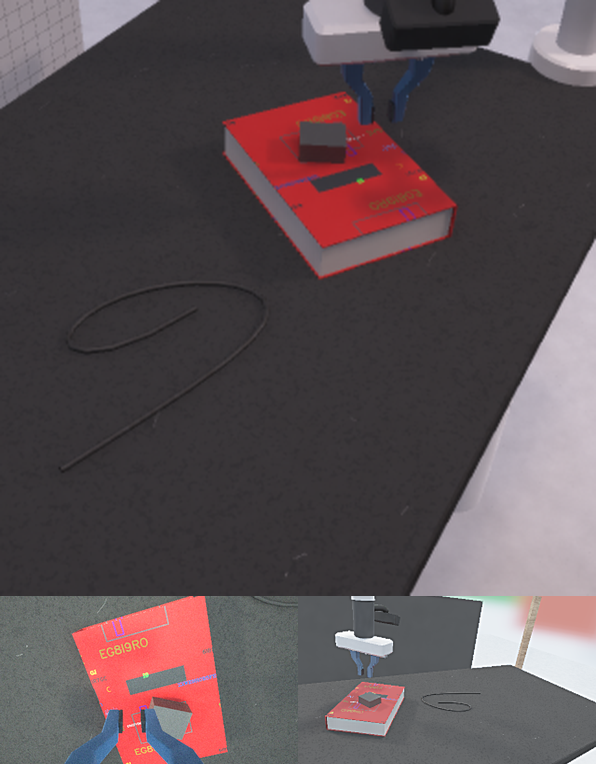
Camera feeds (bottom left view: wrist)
Input: How far must the fingertips go to be at the block in cm? Roughly is fine.
Output: roughly 5 cm
